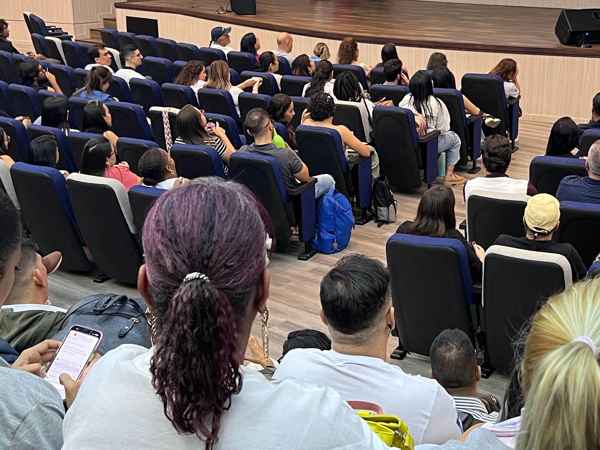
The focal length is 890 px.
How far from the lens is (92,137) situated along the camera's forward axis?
593 cm

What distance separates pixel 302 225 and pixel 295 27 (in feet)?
21.9

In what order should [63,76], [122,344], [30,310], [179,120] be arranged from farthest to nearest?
[63,76]
[179,120]
[30,310]
[122,344]

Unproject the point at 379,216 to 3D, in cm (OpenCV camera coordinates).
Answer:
(59, -6, 662)

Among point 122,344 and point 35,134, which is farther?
point 35,134

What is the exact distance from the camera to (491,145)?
16.2ft

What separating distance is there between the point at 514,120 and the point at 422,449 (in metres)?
6.83

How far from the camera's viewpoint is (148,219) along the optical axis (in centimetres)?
163

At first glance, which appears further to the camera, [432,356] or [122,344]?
[432,356]

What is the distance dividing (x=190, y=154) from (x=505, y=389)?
2.64 meters

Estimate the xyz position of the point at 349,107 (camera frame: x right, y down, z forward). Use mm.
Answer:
(379, -900, 6749)

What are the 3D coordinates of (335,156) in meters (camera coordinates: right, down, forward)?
(0.25, -0.48, 6.18)

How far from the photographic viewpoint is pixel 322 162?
6.30 metres

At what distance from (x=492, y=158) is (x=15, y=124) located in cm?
342

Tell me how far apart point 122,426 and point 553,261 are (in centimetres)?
252

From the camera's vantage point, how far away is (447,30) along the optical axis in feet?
36.1

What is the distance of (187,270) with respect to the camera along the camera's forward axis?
154 centimetres

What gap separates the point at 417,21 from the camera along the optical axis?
11.8 metres

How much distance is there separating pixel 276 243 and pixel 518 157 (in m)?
3.33

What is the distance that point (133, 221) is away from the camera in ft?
16.9

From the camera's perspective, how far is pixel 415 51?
34.1ft

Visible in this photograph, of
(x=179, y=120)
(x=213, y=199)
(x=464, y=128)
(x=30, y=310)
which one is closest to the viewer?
(x=213, y=199)
